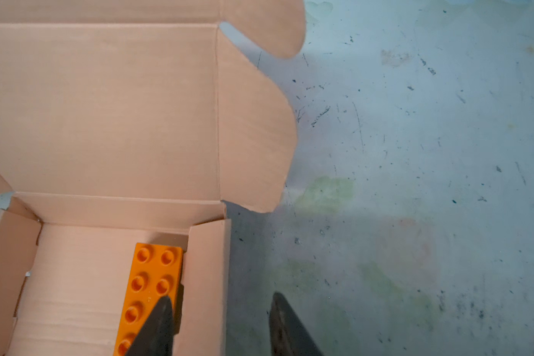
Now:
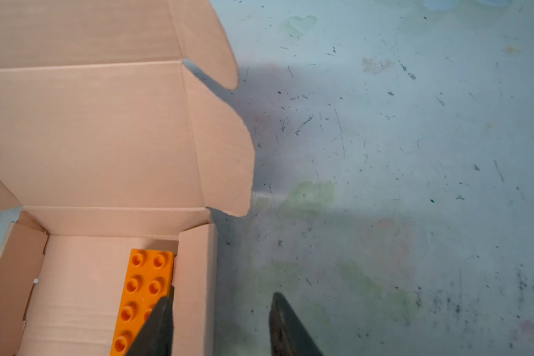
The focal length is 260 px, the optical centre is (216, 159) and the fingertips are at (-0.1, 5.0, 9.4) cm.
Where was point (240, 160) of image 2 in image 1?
[276, 148]
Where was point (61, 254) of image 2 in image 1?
[56, 245]
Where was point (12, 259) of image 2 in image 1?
[2, 250]
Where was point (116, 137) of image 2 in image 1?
[130, 119]
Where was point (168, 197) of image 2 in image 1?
[180, 188]
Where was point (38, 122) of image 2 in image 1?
[37, 97]
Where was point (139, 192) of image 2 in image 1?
[150, 182]
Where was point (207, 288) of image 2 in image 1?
[224, 289]
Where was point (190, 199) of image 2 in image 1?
[205, 190]
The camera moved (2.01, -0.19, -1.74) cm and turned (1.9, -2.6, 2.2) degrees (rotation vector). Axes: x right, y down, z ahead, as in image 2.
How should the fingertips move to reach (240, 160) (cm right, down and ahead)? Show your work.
In image 1: (276, 148)
Lens distortion: small
Without the rotation = (276, 148) rotated by (-1.9, 2.6, -2.2) degrees = (288, 154)
Shift in x = 288 - 240 = 48 px
Pixels from centre = 288 - 216 = 72 px
Depth = (focal length * move right - pixels from centre * move ahead) / shift = (260 * 2.01 - 72 * (-1.74)) / 48 = (522.6 - (-125.28)) / 48 = 647.88 / 48 = 13.5 cm
Right of the camera = (x - centre x) * depth / focal length = (240 - 216) * 13.5 / 260 = 1.2 cm
Down from the camera = (y - centre y) * depth / focal length = (160 - 159) * 13.5 / 260 = 0.1 cm
Offset = (right, down, depth) - fingertips = (1.2, 0.1, 13.5) - (-0.1, 5.0, 9.4) = (1.3, -4.9, 4.1) cm
Between the fingers? no
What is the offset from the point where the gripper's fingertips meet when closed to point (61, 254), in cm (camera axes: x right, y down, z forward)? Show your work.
In image 1: (56, 245)
Lens distortion: small
Without the rotation = (56, 245) rotated by (-1.9, 2.6, -2.2) degrees = (74, 258)
Shift in x = 74 - 61 = 13 px
Pixels from centre = 74 - 216 = -142 px
Depth = (focal length * move right - pixels from centre * move ahead) / shift = (260 * 2.01 - (-142) * (-1.74)) / 13 = (522.6 - 247.08) / 13 = 275.52 / 13 = 21.2 cm
Right of the camera ≈ -12.8 cm
Down from the camera ≈ 7.3 cm
Offset = (right, down, depth) - fingertips = (-12.8, 7.3, 21.2) - (-0.1, 5.0, 9.4) = (-12.7, 2.3, 11.8) cm
Between the fingers? no
